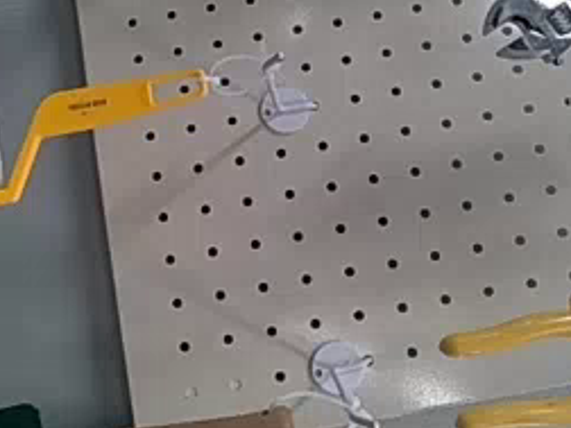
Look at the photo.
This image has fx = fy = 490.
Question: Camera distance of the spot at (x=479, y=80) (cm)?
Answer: Somewhere near 36.3 centimetres.

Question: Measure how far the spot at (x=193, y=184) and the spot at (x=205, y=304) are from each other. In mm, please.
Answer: I'd say 82 millimetres.

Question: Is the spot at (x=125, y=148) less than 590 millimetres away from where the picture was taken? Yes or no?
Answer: yes

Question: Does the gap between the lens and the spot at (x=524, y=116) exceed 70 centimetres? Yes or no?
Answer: no

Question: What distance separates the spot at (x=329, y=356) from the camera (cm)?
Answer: Approximately 32.8 centimetres.

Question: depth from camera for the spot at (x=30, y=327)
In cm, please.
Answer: Roughly 34.1 centimetres from the viewpoint.

